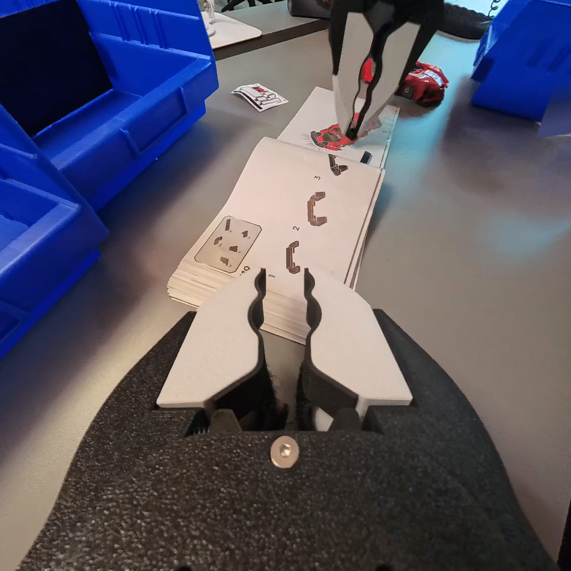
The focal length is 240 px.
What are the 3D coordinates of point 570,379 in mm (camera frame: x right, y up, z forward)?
(191, -63, 161)

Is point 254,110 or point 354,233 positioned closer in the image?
point 354,233

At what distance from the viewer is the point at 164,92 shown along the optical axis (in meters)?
0.204

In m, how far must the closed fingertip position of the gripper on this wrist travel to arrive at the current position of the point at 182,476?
0.110

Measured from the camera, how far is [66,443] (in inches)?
5.00

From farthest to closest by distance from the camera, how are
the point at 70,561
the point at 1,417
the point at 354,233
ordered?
1. the point at 354,233
2. the point at 1,417
3. the point at 70,561

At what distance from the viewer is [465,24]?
20.06 inches

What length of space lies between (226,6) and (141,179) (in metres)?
3.624

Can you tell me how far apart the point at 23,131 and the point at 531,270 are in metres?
0.349

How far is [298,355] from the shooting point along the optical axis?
157mm

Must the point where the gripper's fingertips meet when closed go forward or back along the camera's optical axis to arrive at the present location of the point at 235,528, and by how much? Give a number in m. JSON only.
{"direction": "back", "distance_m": 0.104}

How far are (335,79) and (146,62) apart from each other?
0.680 ft

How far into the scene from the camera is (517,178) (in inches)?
10.72

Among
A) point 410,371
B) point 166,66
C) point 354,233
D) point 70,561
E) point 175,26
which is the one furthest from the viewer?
point 166,66

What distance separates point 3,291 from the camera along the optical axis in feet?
0.379

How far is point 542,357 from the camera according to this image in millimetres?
167

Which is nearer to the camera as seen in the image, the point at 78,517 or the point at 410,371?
the point at 78,517

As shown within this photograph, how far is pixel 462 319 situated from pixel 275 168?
8.00 inches

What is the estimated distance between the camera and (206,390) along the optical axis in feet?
0.218

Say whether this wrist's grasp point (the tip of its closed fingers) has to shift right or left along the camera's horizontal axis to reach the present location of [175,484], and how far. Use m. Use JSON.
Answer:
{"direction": "left", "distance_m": 0.021}

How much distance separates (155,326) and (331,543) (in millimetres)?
156

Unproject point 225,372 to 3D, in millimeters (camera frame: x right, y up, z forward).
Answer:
(-18, -26, 71)

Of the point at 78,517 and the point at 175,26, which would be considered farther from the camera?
the point at 175,26

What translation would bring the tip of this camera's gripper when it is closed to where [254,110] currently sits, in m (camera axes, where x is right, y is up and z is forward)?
(-0.040, 0.220, 0.169)

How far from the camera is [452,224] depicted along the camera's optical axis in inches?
9.03

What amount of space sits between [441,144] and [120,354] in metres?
0.399

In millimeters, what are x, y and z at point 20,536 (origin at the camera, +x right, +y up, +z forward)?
(-120, -114, 109)
